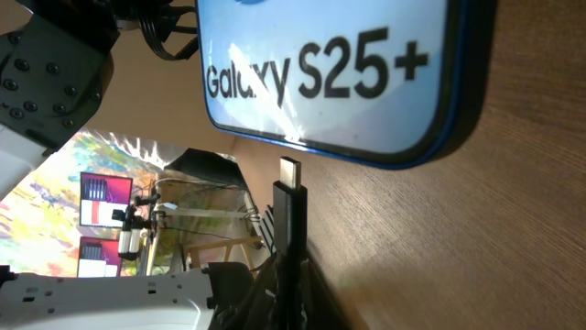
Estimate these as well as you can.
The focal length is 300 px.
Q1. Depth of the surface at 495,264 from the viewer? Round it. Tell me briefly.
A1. Maybe 25 cm.

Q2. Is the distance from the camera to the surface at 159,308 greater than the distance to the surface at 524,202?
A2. Yes.

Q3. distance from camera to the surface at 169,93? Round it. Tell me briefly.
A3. About 73 cm from the camera.

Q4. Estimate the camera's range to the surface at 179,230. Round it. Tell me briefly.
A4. 220 cm from the camera.

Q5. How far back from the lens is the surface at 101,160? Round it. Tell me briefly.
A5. Approximately 216 cm.

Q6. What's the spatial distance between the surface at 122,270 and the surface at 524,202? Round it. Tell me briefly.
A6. Roughly 271 cm.

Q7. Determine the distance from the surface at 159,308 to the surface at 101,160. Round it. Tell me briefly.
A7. Roughly 224 cm.

